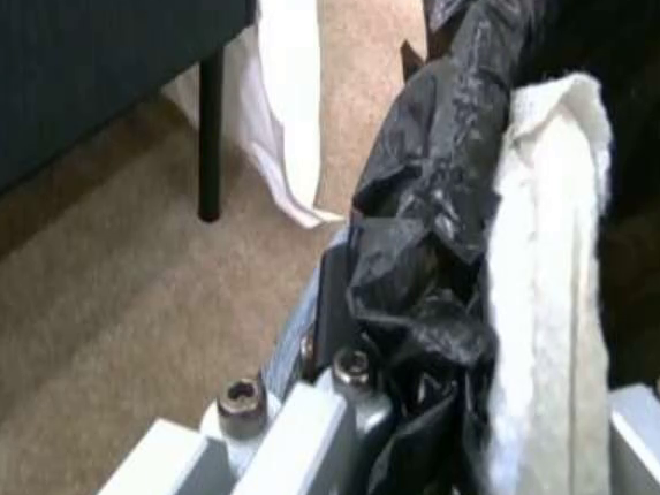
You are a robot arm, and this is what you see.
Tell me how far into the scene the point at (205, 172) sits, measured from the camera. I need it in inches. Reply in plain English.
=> The point at (205, 172) sits about 25.4 inches away.
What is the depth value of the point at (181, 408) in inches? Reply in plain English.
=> The depth is 21.4 inches.
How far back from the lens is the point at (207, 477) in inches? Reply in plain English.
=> Its depth is about 3.4 inches.
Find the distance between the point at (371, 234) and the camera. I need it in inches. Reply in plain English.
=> Around 3.9 inches.
